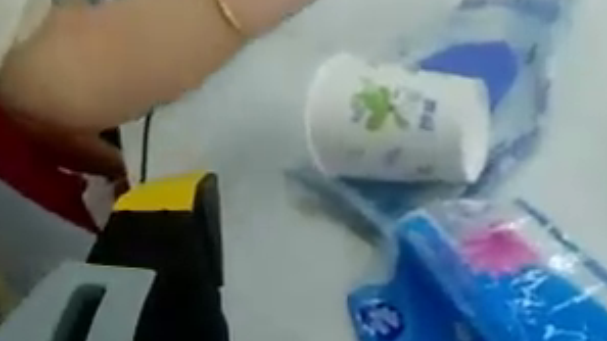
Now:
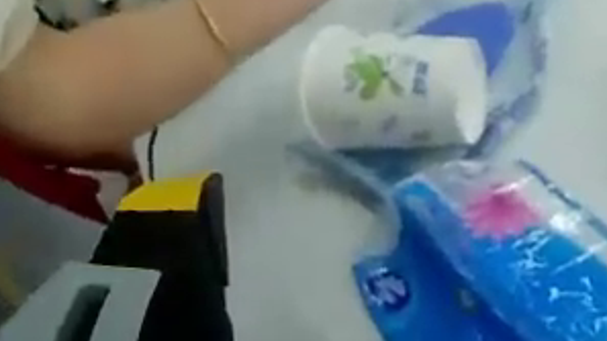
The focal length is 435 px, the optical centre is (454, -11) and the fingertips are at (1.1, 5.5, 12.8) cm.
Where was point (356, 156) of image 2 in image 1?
[357, 186]
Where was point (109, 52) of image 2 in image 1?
[120, 30]
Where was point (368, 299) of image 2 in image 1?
[360, 328]
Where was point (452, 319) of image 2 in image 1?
out of view
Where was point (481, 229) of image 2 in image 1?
[478, 265]
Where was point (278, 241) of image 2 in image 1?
[273, 264]
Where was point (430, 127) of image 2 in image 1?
[433, 162]
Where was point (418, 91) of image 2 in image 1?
[425, 127]
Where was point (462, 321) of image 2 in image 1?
out of view
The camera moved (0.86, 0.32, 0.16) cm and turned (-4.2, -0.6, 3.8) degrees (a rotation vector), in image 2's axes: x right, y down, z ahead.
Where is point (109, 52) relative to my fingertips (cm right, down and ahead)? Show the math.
Match in image 1: (120, 30)
Lens distortion: too large to triangulate
Estimated depth: about 21.1 cm
Right of the camera: about -22.1 cm
Down from the camera: about 4.0 cm
From the fingertips = (right, down, depth) - fingertips = (-22.1, 4.0, 21.1) - (1.1, 5.5, 12.8) = (-23.2, -1.5, 8.3) cm
Between the fingers? no
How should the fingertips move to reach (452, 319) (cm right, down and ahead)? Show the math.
Match in image 1: out of view, so can't triangulate
Estimated depth: about 13.8 cm
Right of the camera: about -0.1 cm
Down from the camera: about 13.4 cm
From the fingertips = (right, down, depth) - fingertips = (-0.1, 13.4, 13.8) - (1.1, 5.5, 12.8) = (-1.2, 7.9, 1.0) cm
Between the fingers? no
